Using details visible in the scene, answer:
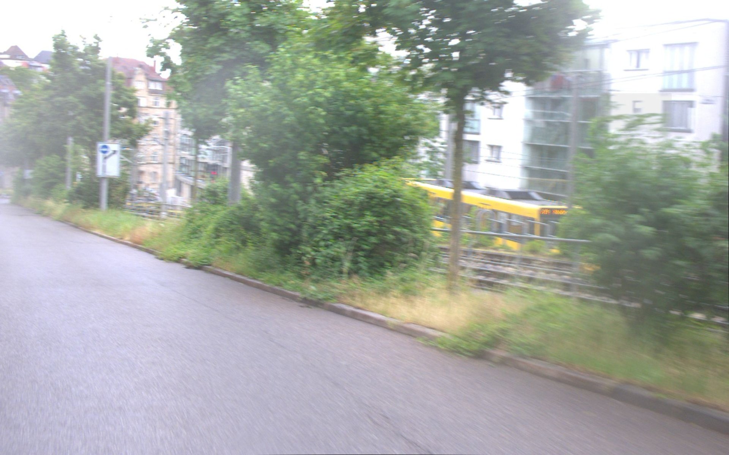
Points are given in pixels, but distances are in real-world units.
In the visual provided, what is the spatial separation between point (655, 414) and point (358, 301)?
26.7ft

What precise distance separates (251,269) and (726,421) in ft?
52.0

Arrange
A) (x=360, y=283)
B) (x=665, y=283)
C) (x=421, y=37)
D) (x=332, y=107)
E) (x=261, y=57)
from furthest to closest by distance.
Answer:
1. (x=261, y=57)
2. (x=332, y=107)
3. (x=360, y=283)
4. (x=421, y=37)
5. (x=665, y=283)

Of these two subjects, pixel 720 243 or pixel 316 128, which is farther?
pixel 316 128

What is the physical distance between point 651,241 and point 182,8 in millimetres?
15789

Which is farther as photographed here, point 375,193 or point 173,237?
point 173,237

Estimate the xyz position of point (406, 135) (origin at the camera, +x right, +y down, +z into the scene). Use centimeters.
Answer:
(71, -140, 2082)

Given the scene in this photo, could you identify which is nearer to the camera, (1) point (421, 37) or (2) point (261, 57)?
(1) point (421, 37)

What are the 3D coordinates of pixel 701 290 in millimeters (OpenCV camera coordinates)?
(2936, 584, 11247)

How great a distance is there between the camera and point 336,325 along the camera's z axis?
1522cm

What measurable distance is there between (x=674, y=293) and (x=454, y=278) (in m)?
6.48

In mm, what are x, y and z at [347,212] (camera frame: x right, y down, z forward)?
(-209, -157, 19529)

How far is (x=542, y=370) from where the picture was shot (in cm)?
1095

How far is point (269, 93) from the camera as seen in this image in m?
22.3

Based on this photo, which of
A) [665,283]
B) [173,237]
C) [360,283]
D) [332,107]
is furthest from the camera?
[173,237]

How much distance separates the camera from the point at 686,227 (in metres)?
10.1

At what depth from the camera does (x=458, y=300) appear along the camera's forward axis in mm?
14408

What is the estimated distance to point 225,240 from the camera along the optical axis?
27737mm

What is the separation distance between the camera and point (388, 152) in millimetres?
21436

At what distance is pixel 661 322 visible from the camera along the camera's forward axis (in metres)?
10.8

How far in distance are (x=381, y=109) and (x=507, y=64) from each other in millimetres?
4611

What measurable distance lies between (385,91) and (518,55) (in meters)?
6.55

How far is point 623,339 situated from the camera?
10711 millimetres
